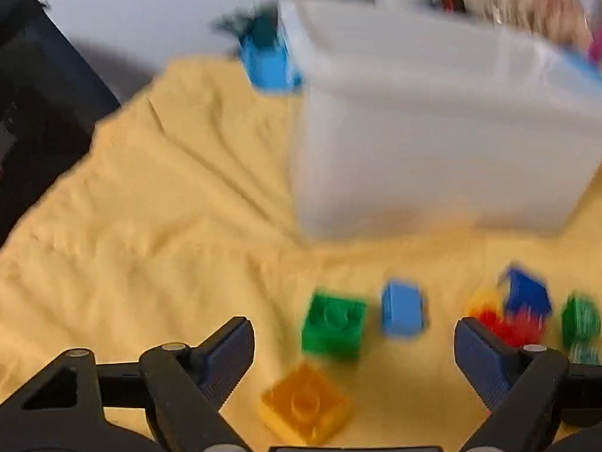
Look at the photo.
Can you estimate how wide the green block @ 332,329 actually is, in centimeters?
2.9cm

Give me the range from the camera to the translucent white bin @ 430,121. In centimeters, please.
Roughly 24.9cm from the viewpoint.

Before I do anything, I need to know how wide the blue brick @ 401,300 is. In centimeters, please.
Around 2.3cm, I'd say.

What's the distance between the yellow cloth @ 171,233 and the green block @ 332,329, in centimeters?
About 12.5cm.

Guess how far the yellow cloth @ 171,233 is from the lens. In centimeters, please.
26.4cm.

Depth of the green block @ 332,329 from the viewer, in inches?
The camera is 8.5in from the green block @ 332,329.

